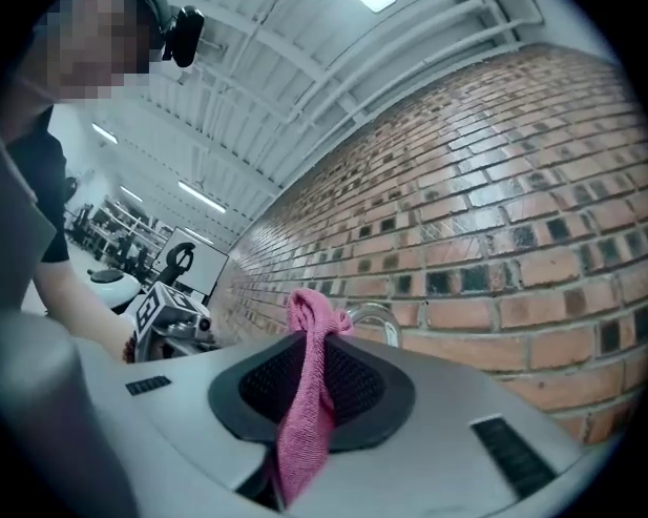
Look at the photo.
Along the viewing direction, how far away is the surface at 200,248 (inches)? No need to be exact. 101 inches.
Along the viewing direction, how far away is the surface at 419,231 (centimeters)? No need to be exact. The camera is 35 centimeters from the surface at 419,231.
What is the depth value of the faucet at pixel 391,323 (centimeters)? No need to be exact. I'd say 20 centimeters.
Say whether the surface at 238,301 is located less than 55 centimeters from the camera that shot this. Nope.
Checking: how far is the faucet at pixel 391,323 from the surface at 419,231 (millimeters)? Around 253 millimeters, point to point.
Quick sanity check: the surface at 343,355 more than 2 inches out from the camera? Yep.
